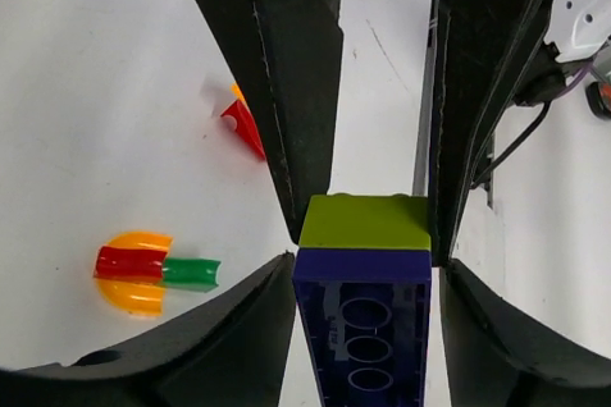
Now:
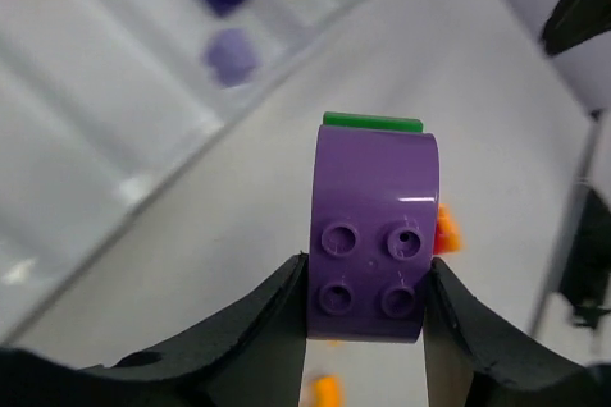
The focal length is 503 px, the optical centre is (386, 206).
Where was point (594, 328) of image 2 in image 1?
[489, 181]
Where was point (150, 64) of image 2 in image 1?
out of view
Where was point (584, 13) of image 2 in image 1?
moved
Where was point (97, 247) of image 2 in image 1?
out of view
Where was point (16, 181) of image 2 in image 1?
out of view
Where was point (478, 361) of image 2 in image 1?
on the gripper
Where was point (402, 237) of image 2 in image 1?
moved
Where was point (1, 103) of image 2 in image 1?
out of view
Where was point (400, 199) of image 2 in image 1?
moved
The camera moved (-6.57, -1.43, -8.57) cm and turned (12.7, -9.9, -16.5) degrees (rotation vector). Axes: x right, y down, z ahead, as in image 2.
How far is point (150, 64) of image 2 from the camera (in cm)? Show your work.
Match in image 1: out of view, so can't triangulate
Depth: about 35.4 cm
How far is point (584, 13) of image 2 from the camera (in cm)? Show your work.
Match in image 1: it moved, so can't triangulate
Depth: about 17.9 cm
